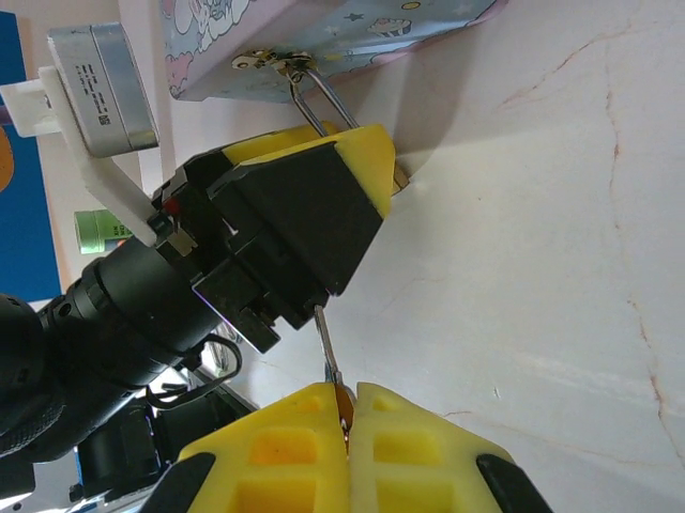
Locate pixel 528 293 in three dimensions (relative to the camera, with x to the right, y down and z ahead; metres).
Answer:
(0.072, 0.015, 0.159)

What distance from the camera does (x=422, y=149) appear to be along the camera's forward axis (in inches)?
7.55

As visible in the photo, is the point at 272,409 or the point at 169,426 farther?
the point at 169,426

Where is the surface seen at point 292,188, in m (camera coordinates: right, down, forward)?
(-0.016, -0.023, 0.144)

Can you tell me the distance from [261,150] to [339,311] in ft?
0.359

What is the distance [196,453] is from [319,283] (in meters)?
0.101

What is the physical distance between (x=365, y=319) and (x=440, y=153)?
0.105 meters

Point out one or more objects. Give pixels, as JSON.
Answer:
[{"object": "key", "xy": [326, 343]}]

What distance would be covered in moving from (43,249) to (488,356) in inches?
26.78

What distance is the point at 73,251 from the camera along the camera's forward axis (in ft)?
2.125

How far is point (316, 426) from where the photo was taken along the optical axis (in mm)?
72

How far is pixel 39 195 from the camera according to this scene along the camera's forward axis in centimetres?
62.0

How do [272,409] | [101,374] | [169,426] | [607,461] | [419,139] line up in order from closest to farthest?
1. [272,409]
2. [607,461]
3. [101,374]
4. [419,139]
5. [169,426]

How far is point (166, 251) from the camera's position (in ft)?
0.502

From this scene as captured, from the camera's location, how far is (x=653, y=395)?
0.424 feet

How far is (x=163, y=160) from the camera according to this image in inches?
21.46

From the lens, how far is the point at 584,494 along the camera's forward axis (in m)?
0.151

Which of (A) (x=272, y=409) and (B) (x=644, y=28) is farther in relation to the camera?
(B) (x=644, y=28)
